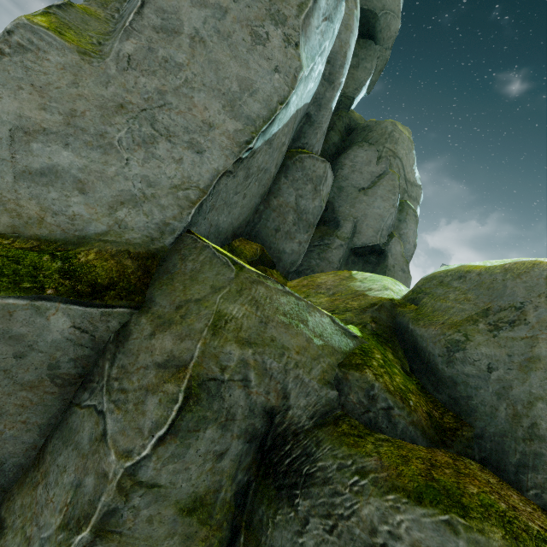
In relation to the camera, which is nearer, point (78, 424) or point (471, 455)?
point (78, 424)

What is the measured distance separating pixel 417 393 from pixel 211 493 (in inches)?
95.9

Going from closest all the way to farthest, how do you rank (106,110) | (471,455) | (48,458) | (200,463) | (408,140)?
(200,463)
(48,458)
(471,455)
(106,110)
(408,140)

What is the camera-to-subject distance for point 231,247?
588cm

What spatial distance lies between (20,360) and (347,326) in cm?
356

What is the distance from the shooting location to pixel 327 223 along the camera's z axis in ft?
31.7

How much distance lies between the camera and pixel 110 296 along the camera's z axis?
3049 millimetres

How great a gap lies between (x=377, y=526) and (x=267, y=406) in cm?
127

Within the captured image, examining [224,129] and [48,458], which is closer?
[48,458]

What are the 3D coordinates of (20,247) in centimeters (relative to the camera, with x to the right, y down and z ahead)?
(-300, -31, 325)

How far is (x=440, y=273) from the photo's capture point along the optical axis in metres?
4.73

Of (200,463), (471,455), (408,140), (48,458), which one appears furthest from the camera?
(408,140)

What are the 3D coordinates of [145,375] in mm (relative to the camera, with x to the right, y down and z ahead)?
(-1188, 950, 2543)

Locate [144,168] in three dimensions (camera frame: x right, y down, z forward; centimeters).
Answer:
(-190, -154, 403)

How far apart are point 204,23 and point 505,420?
261 inches

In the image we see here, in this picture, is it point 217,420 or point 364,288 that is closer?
point 217,420

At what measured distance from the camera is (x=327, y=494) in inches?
94.3

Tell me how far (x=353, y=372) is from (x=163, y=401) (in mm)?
1978

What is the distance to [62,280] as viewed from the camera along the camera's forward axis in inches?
115

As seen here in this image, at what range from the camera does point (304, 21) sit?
523 cm

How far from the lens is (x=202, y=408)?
2391 millimetres

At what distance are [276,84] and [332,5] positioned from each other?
9.39ft

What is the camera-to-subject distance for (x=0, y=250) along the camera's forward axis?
3018 mm
